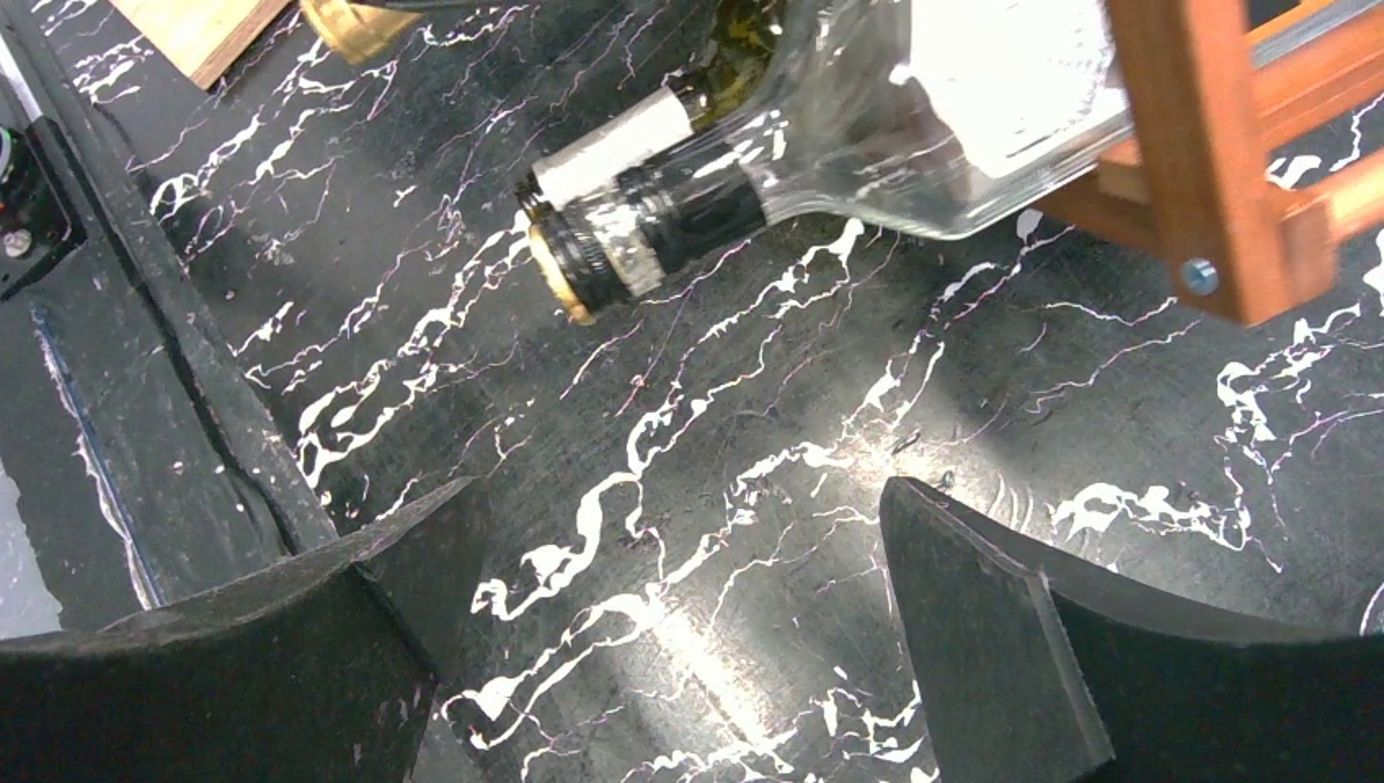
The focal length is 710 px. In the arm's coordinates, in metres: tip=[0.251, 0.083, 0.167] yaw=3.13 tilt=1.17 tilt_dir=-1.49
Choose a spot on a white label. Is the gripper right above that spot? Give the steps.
White label: pixel (1011, 57)
Spot straight below the gripper: (772, 547)
Error right in the picture ≈ 0.073 m
Error up in the picture ≈ 0.083 m
Picture right, in the arm's axes = (cos(yaw), sin(yaw)) = (cos(3.13), sin(3.13)) = (-1.000, 0.012)
Picture up, in the arm's axes = (-sin(yaw), cos(yaw)) = (-0.012, -1.000)
Move = error right · picture right + error up · picture up = 0.073 · (-1.000, 0.012) + 0.083 · (-0.012, -1.000) = (-0.074, -0.082) m
Goal = tip + move = (0.251, 0.083) + (-0.074, -0.082) = (0.177, 0.001) m
Distance to move = √((-0.074)² + (-0.082)²) = 0.110 m
Lined up (within 0.02 m)? 0.110 ≥ 0.02, so no
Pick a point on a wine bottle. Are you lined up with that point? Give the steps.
Wine bottle: pixel (704, 90)
Spot straight below the gripper: (772, 547)
Error right in the picture ≈ -0.006 m
Error up in the picture ≈ 0.151 m
Picture right, in the arm's axes = (cos(yaw), sin(yaw)) = (cos(3.13), sin(3.13)) = (-1.000, 0.012)
Picture up, in the arm's axes = (-sin(yaw), cos(yaw)) = (-0.012, -1.000)
Move = error right · picture right + error up · picture up = -0.006 · (-1.000, 0.012) + 0.151 · (-0.012, -1.000) = (0.004, -0.151) m
Goal = tip + move = (0.251, 0.083) + (0.004, -0.151) = (0.255, -0.068) m
Distance to move = √(0.004² + (-0.151)²) = 0.151 m
Lined up (within 0.02 m)? 0.151 ≥ 0.02, so no
